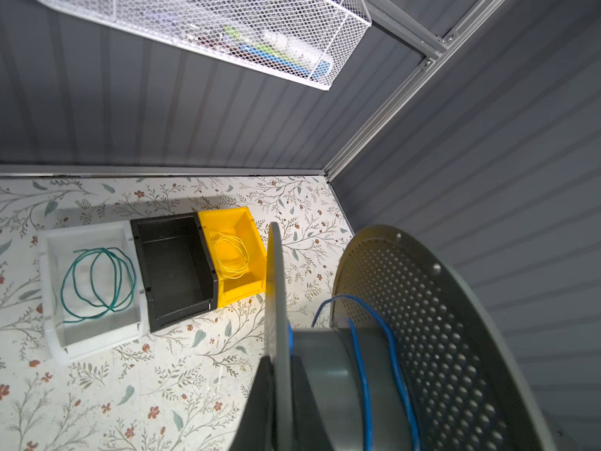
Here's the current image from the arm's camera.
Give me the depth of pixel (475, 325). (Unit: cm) Estimated at 8.7 centimetres.
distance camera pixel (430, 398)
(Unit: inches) It's about 4.1 inches away.
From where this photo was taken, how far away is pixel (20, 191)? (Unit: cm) Somewhere near 41.0 centimetres.
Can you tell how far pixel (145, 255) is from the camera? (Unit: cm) Roughly 47.7 centimetres.
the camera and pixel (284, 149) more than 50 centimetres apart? Yes.
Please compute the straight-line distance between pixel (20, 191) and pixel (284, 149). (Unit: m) Best guess: 0.601 metres.
